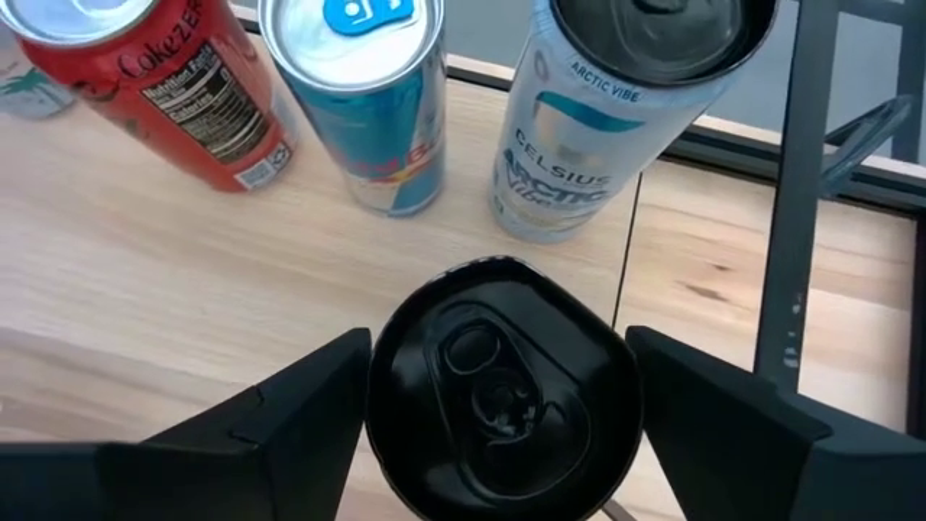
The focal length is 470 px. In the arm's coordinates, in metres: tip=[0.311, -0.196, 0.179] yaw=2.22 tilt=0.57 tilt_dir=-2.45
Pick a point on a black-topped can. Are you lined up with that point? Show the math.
Black-topped can: pixel (499, 382)
Going straight down, the gripper lands at: (505, 343)
Gap right in the picture ~ -0.002 m
Gap up in the picture ~ -0.008 m
Picture right, in the arm's axes = (cos(yaw), sin(yaw)) = (cos(2.22), sin(2.22)) = (-0.605, 0.797)
Picture up, in the arm's axes = (-sin(yaw), cos(yaw)) = (-0.797, -0.605)
Move = gap right * picture right + gap up * picture up = -0.002 * (-0.605, 0.797) + (-0.008) * (-0.797, -0.605) = (0.008, 0.003) m
New position = tip + move = (0.311, -0.196) + (0.008, 0.003) = (0.319, -0.193) m
Distance to move = sqrt(0.008**2 + 0.003**2) = 0.009 m
Lined up (within 0.02 m)? 0.009 < 0.02, so yes
